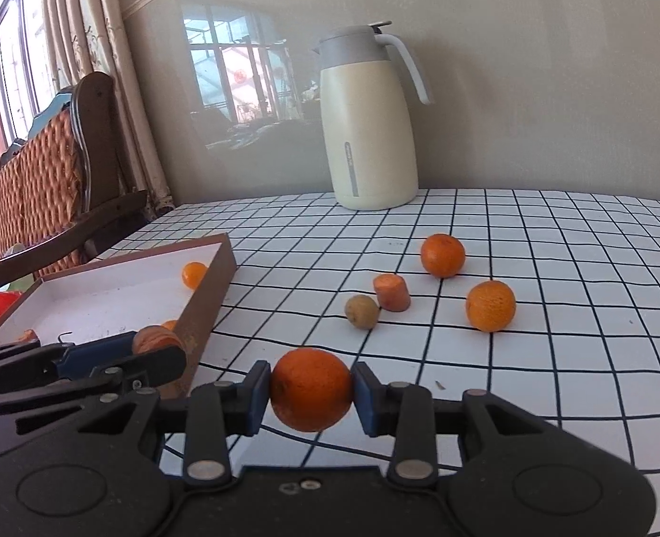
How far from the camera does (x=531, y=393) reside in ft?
0.605

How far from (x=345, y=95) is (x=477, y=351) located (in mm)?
373

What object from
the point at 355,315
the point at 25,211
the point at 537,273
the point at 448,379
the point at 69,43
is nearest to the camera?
the point at 448,379

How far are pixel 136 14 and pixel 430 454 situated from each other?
998 millimetres

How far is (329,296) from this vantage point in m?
0.328

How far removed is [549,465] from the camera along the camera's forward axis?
0.168 ft

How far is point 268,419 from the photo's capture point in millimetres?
207

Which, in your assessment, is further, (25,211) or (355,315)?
(25,211)

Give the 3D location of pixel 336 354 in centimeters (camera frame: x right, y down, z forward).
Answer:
(0.5, 6.3, 25.4)

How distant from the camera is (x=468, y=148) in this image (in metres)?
0.534

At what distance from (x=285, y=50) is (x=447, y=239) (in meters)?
0.492

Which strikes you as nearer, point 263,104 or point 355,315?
point 355,315

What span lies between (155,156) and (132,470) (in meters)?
0.881

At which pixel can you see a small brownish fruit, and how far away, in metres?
(361, 311), 0.266 metres

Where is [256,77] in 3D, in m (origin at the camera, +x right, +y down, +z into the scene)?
(-0.138, -0.375, 0.612)

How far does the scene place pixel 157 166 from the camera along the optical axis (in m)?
0.781

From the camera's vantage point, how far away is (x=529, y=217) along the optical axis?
0.409m

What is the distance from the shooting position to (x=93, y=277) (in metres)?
0.415
